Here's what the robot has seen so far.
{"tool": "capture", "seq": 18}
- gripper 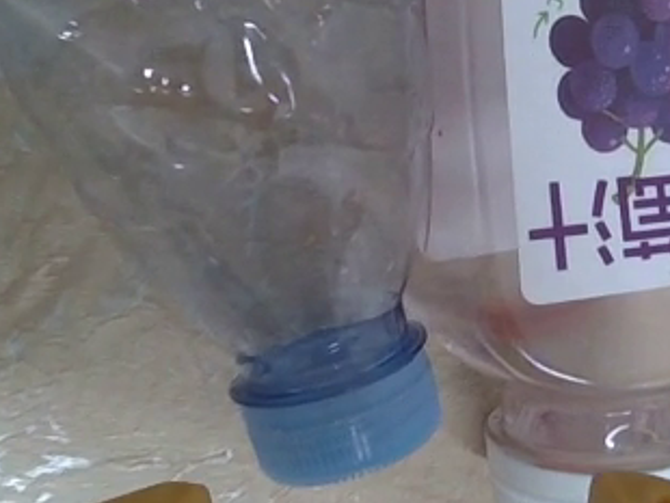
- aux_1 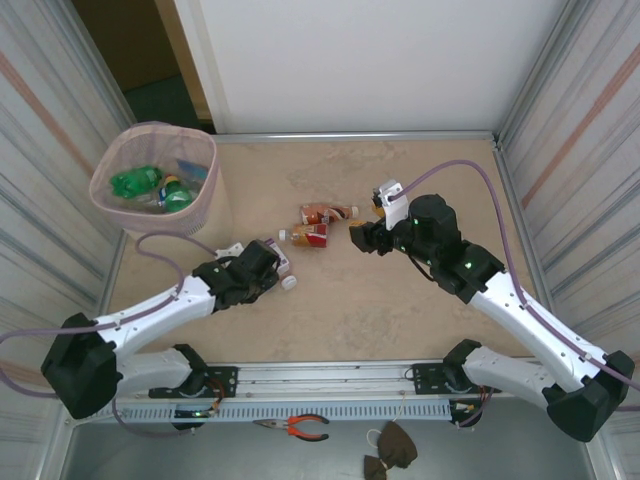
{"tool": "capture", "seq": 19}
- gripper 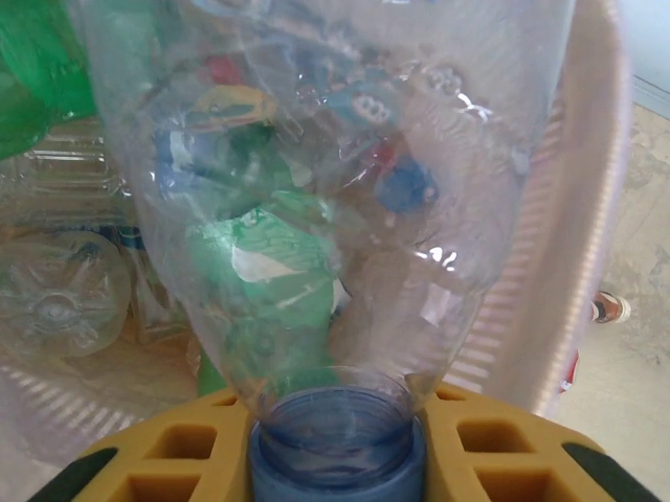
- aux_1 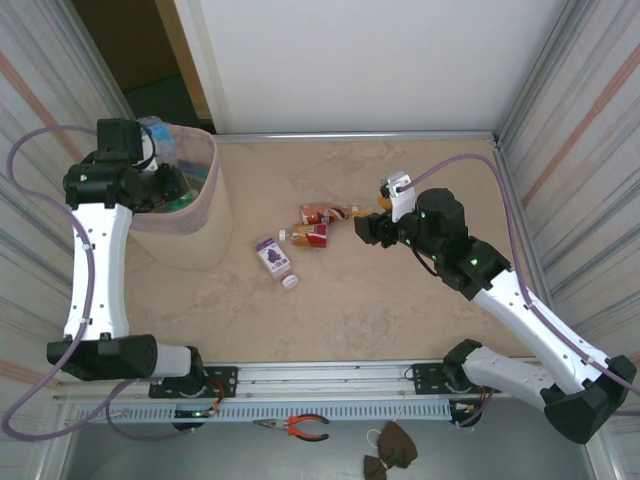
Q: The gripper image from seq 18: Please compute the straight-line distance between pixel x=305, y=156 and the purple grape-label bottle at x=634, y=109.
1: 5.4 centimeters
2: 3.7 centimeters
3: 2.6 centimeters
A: 1
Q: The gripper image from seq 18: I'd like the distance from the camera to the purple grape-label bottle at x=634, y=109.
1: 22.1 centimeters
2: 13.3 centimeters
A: 2
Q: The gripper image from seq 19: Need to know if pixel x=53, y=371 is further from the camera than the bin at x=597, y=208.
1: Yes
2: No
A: 1
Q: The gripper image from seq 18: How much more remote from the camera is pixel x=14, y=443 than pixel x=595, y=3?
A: 2.3 centimeters.
